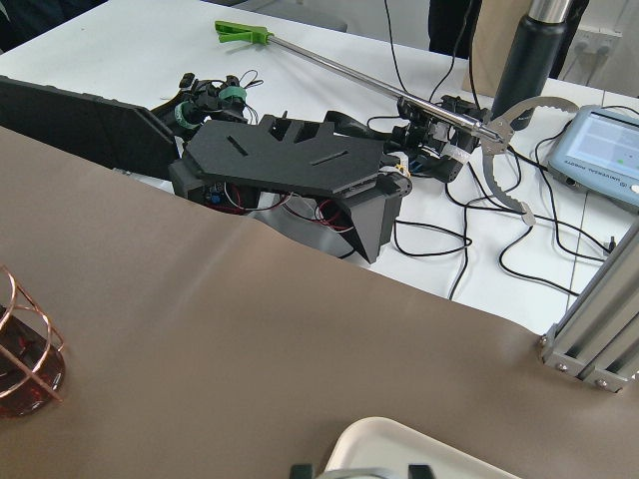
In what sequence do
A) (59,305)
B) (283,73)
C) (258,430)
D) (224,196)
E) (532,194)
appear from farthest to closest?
(283,73) > (532,194) > (224,196) > (59,305) > (258,430)

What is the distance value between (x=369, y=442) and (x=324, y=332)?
0.106m

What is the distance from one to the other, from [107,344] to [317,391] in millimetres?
198

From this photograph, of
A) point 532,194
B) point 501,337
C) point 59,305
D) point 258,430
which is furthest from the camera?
point 532,194

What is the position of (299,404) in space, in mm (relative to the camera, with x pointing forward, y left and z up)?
(388, 18, -140)

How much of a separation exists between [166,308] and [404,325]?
9.11 inches

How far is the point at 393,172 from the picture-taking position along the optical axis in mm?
640

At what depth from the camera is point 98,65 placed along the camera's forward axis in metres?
0.971

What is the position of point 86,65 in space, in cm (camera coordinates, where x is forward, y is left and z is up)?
(97.2, 49.4, 36.5)

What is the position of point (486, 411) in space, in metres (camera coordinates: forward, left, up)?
(0.383, -0.138, -0.144)

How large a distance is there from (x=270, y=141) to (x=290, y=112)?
28.4 cm

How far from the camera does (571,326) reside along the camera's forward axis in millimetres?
369

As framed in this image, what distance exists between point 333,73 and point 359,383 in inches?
28.20

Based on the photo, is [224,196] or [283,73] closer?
[224,196]

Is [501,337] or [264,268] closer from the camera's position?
[501,337]

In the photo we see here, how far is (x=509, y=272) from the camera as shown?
2.002ft

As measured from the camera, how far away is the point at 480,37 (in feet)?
2.702

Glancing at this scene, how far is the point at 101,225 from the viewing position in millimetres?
525

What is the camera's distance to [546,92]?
894 millimetres

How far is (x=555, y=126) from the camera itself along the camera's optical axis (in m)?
0.826

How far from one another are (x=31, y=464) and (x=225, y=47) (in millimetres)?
896

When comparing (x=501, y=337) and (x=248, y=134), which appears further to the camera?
(x=248, y=134)

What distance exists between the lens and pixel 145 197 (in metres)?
0.554
